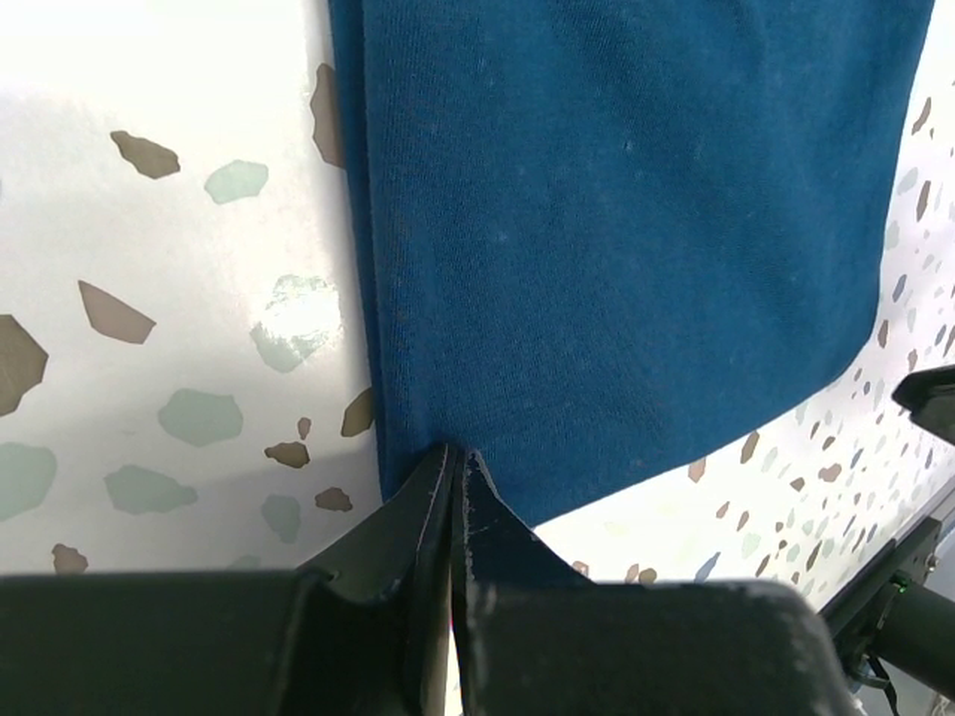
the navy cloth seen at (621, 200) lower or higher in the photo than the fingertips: higher
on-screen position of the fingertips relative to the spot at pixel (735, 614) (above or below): above
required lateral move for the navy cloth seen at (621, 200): right
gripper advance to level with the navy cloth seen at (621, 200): 2.2 inches
